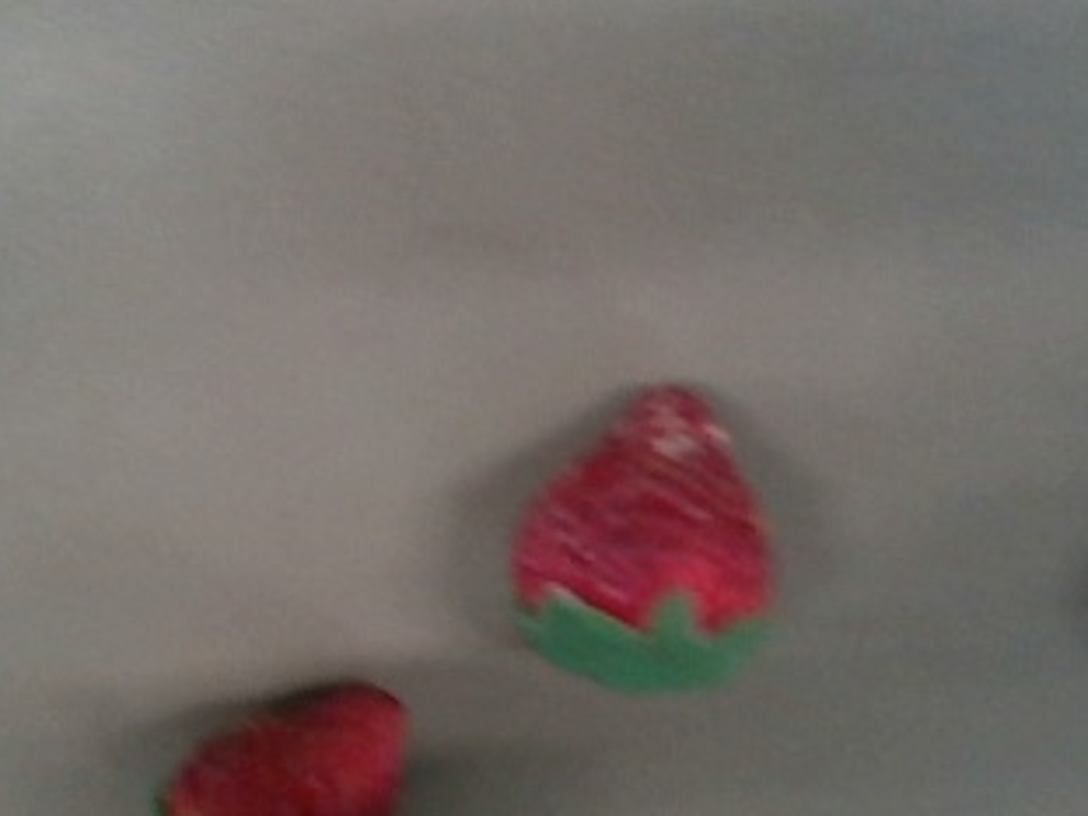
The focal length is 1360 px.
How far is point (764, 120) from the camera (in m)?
0.163
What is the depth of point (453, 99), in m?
0.162
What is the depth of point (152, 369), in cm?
17.4
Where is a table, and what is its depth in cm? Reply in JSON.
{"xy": [36, 138], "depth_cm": 16.3}
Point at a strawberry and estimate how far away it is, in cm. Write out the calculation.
Pixel: (645, 541)
Edges: (553, 660), (744, 475)
Size in the image = √((744 − 553)² + (660 − 475)²) = 266 px
Physical size ≈ 3.2 cm
Depth = focal length × physical size / size in the image = 1360 × 3.2 / 266 = 16.4 cm
